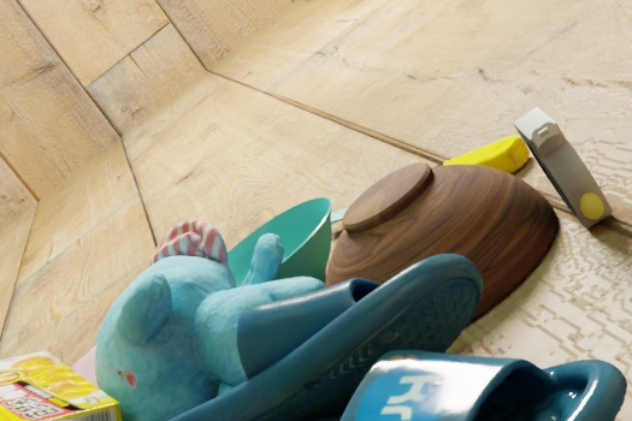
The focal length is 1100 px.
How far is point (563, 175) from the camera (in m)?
0.588
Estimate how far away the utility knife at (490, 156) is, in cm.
80.7
